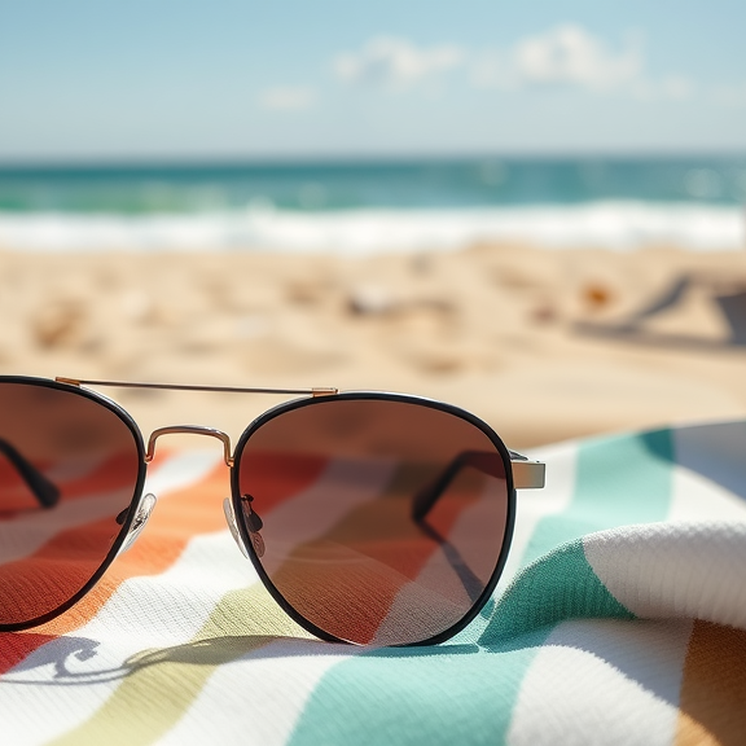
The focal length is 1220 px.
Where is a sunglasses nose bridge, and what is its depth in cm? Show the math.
Location: (191, 433)
Opposite edges: (148, 435), (228, 440)
Apparent size = √((228 - 148)² + (440 - 435)²) = 80 px
True size ≈ 1.7 cm
Depth = focal length · true size / apparent size = 1220 · 1.7 / 80 = 25.9 cm
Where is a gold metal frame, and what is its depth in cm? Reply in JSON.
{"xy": [519, 466], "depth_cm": 24.0}
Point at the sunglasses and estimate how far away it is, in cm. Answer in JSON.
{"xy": [293, 503], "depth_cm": 27.4}
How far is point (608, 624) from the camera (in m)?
0.21
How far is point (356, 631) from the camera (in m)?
0.23
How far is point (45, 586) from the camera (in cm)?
24.0
